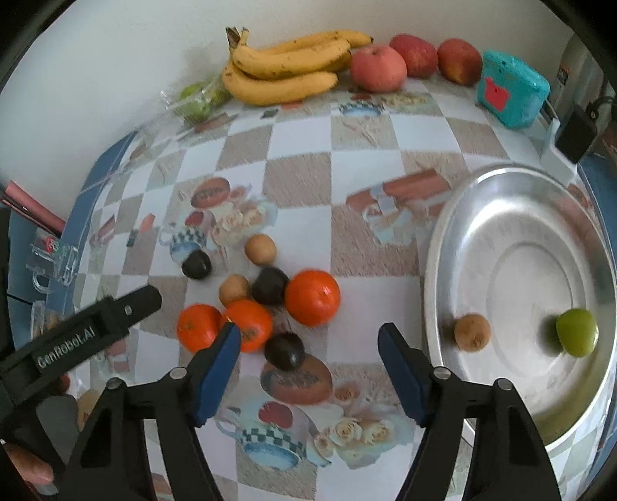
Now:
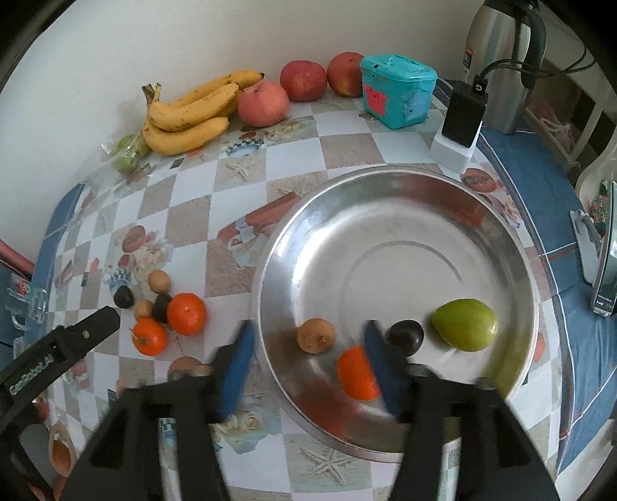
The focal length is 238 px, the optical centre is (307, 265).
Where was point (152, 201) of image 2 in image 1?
[237, 151]
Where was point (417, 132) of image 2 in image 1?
[526, 135]
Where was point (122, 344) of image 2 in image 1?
hidden
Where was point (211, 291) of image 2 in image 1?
[341, 269]
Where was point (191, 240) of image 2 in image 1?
[305, 202]
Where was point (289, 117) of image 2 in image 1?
[404, 89]
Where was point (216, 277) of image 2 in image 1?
[347, 252]
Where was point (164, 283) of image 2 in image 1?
[270, 252]
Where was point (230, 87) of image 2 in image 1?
[341, 43]
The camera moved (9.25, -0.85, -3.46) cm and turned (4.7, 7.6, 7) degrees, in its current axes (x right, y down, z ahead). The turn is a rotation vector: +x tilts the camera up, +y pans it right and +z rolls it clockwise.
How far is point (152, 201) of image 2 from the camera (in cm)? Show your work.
In image 1: (237, 151)
Lens distortion: too large to triangulate
Depth by eye ≈ 27.3 cm
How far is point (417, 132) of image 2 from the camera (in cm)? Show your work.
In image 1: (526, 135)
Lens distortion: too large to triangulate
Depth by eye ≈ 25.0 cm
